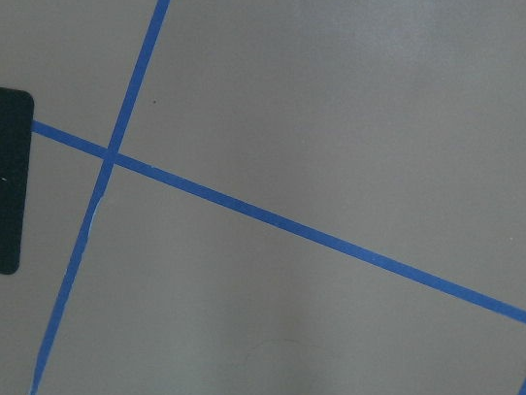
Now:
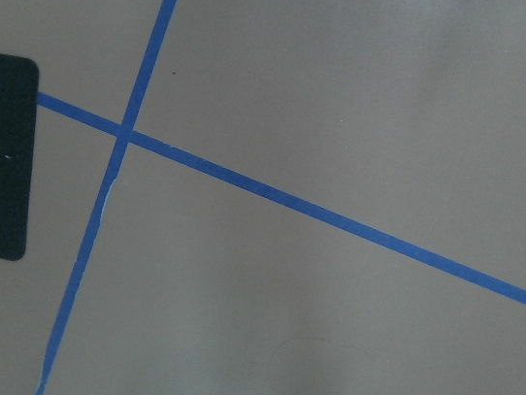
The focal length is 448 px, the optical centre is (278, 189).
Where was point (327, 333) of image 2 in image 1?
[296, 334]
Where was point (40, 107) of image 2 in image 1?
[34, 133]
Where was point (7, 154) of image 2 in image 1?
[3, 177]
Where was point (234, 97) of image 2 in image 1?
[208, 122]
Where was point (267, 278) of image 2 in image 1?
[240, 284]
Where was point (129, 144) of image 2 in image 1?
[114, 165]
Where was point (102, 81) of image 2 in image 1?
[90, 109]
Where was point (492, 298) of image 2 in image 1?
[443, 298]
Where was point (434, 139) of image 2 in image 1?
[384, 156]
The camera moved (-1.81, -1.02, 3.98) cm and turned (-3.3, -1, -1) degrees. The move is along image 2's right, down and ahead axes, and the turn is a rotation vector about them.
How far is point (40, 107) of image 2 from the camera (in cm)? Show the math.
In image 1: (34, 133)
Lens distortion: small
Without the rotation = (34, 133) rotated by (3.3, 1, 1) degrees = (43, 103)
Disparity in y = 103 - 107 = -4 px, too small to triangulate
Depth ≈ 35.0 cm
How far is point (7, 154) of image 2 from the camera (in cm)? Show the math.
In image 1: (3, 177)
Lens distortion: small
Without the rotation = (3, 177) rotated by (3.3, 1, 1) degrees = (13, 147)
Disparity in y = 147 - 154 = -7 px, too small to triangulate
Depth ≈ 35.9 cm
